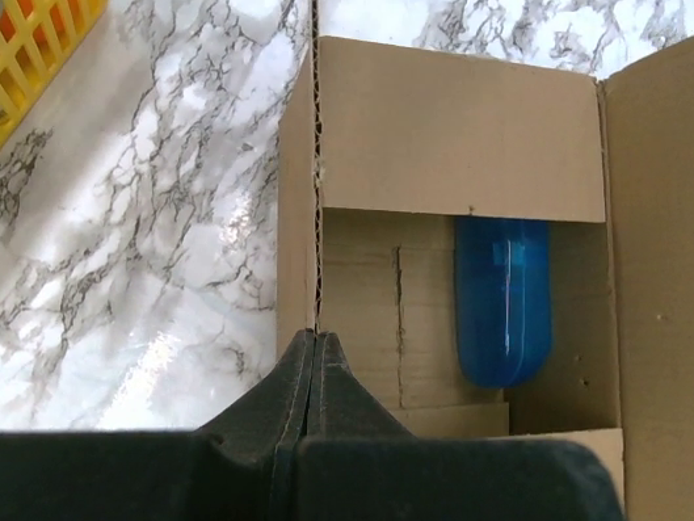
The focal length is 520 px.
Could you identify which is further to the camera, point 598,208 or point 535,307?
point 535,307

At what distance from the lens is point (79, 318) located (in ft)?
0.980

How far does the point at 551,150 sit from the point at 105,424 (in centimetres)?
29.0

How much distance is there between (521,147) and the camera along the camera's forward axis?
259 millimetres

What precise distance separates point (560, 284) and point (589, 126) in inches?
3.41

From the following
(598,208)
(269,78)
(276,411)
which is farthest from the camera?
(269,78)

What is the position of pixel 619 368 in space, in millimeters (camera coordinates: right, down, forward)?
(136, 54, 255)

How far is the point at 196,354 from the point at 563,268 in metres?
0.223

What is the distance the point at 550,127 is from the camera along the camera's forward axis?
264 millimetres

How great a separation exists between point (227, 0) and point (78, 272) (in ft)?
0.668

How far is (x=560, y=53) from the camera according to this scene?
15.94 inches

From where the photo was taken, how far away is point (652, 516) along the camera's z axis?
9.20 inches

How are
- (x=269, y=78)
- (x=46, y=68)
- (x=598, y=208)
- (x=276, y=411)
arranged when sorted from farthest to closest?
1. (x=269, y=78)
2. (x=46, y=68)
3. (x=598, y=208)
4. (x=276, y=411)

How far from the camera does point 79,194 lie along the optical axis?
30.9cm

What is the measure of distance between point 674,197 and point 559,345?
0.102 meters

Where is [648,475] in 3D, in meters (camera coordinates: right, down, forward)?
(0.142, 0.101, 0.237)

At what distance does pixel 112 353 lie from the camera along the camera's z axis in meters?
0.300

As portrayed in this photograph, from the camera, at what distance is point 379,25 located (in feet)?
1.220

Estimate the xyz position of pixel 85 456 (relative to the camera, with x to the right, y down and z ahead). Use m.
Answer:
(-0.017, 0.013, 0.032)

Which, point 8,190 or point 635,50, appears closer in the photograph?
point 8,190

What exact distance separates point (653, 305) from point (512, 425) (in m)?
0.130

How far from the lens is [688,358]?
0.223m
